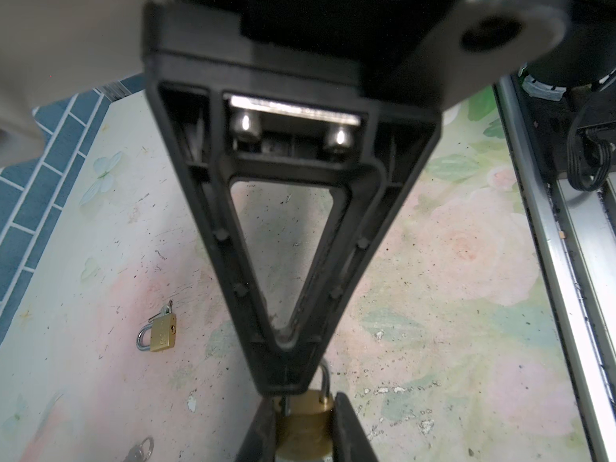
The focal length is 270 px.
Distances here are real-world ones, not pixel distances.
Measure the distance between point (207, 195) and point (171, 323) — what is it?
0.290 meters

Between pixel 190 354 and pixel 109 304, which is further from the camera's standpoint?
pixel 109 304

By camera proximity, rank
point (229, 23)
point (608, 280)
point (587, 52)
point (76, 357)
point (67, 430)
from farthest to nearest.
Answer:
point (76, 357) > point (67, 430) > point (587, 52) > point (608, 280) > point (229, 23)

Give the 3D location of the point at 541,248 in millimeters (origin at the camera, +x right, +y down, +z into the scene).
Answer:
(187, 14, 217)

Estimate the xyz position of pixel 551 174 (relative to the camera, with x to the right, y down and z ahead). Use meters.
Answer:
(0.201, -0.043, 0.229)

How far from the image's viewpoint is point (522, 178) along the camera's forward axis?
0.243m

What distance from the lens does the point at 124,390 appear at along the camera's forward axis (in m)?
0.289

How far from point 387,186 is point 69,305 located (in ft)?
1.656

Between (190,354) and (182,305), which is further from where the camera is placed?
(182,305)

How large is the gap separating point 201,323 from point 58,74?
258 millimetres

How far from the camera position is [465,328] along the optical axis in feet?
0.671

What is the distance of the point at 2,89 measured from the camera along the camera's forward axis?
69 millimetres

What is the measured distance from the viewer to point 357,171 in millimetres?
68

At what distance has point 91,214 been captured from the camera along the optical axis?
1.514 ft

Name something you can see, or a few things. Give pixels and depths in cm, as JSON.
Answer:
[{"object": "brass padlock", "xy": [305, 423], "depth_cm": 7.5}]

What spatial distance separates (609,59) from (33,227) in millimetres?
804

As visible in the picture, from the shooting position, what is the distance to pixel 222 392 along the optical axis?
0.814 ft

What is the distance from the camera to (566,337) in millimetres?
187
